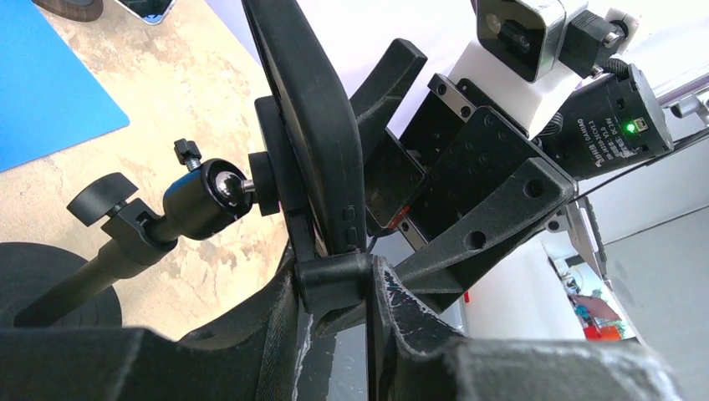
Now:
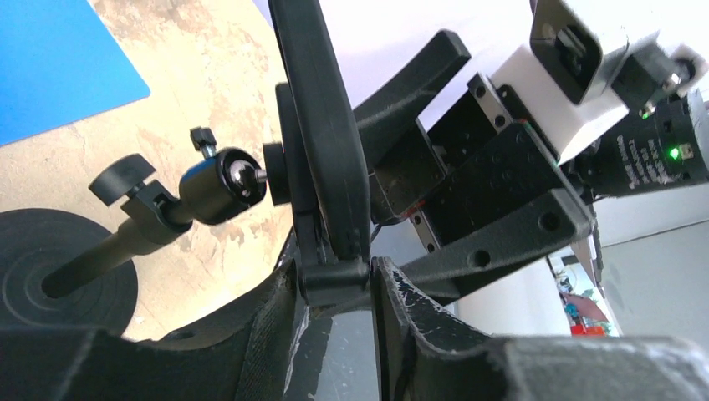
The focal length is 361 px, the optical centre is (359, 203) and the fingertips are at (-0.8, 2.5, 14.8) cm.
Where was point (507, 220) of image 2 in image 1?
[494, 197]
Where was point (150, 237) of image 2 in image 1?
[133, 258]
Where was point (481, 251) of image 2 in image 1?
[475, 232]
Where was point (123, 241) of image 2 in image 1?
[104, 265]
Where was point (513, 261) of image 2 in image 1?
[509, 235]
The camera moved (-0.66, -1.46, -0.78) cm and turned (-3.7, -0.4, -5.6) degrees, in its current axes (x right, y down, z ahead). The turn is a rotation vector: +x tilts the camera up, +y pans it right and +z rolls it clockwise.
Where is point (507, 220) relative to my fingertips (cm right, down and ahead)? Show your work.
In image 1: (494, 197)
Lens distortion: small
Corrected for the turn = (494, 197) rotated by (3.7, 0.4, 5.6) degrees = (498, 187)
Shift in y = 187 - 220 = -33 px
Pixels from centre = 187 - 203 = -16 px
Depth = (focal length × move down - pixels from centre × move ahead) / shift = (361 × (-1.46) - (-16) × (-0.78)) / (-33) = (-527.06 - 12.48) / (-33) = -539.54 / (-33) = 16.3 cm
Right of the camera = (x - centre x) × depth / focal length = (507 - 359) × 16.3 / 361 = 6.7 cm
Down from the camera = (y - centre y) × depth / focal length = (220 - 203) × 16.3 / 361 = 0.8 cm
Offset = (right, down, depth) - fingertips = (6.7, 0.8, 16.3) - (-0.8, 2.5, 14.8) = (7.5, -1.7, 1.5) cm
Is that point where the fingertips would close? no
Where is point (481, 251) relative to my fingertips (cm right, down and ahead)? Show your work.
In image 1: (475, 232)
Lens distortion: small
Corrected for the turn = (475, 232) rotated by (3.7, 0.4, 5.6) degrees = (475, 220)
Shift in y = 220 - 251 = -31 px
Pixels from centre = 220 - 203 = 17 px
Depth = (focal length × move down - pixels from centre × move ahead) / shift = (361 × (-1.46) - 17 × (-0.78)) / (-31) = (-527.06 - (-13.26)) / (-31) = -513.8 / (-31) = 16.6 cm
Right of the camera = (x - centre x) × depth / focal length = (481 - 359) × 16.6 / 361 = 5.6 cm
Down from the camera = (y - centre y) × depth / focal length = (251 - 203) × 16.6 / 361 = 2.2 cm
Offset = (right, down, depth) - fingertips = (5.6, 2.2, 16.6) - (-0.8, 2.5, 14.8) = (6.4, -0.3, 1.8) cm
Is that point where the fingertips would close? no
